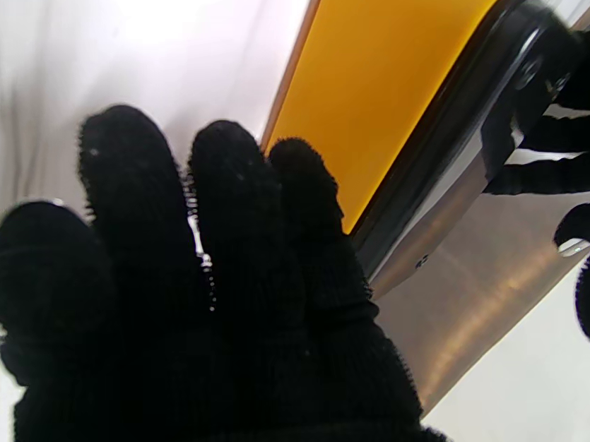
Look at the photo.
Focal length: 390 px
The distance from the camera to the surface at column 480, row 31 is 12.5 centimetres.
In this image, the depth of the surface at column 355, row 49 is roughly 15.0 centimetres.
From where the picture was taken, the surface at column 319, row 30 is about 15.7 centimetres away.
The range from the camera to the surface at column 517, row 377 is 44.4 centimetres.
